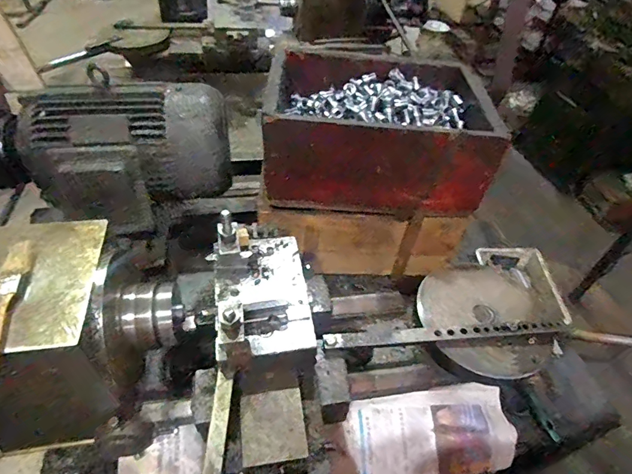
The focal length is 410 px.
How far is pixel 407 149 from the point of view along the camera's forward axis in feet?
1.965

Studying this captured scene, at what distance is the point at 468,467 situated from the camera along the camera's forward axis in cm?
56.2

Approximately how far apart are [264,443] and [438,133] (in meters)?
0.451

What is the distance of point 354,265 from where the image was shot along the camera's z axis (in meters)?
0.764

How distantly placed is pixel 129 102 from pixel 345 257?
0.433 metres

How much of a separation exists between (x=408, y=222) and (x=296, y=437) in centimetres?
39.0

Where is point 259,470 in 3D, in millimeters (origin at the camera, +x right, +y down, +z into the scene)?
(-58, 241, 417)

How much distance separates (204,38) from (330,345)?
102.9 cm

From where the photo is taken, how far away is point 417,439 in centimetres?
56.9

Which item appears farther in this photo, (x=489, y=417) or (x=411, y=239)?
(x=411, y=239)

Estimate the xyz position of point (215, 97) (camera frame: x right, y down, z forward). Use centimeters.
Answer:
(-16.3, -22.9, 69.0)

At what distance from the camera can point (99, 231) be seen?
1.443 ft

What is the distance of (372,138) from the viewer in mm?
586

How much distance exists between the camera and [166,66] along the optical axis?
49.05 inches

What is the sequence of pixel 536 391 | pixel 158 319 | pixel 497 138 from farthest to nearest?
pixel 536 391
pixel 497 138
pixel 158 319

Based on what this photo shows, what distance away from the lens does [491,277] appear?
24.67 inches

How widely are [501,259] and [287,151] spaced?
490mm

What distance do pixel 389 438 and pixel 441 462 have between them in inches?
3.14

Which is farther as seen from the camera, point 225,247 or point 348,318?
point 348,318

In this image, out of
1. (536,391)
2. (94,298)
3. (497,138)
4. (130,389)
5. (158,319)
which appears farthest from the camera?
(536,391)

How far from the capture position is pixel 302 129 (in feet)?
1.905

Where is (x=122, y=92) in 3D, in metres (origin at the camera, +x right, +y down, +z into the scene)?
(-0.303, -0.226, 0.663)

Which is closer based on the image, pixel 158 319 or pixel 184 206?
pixel 158 319
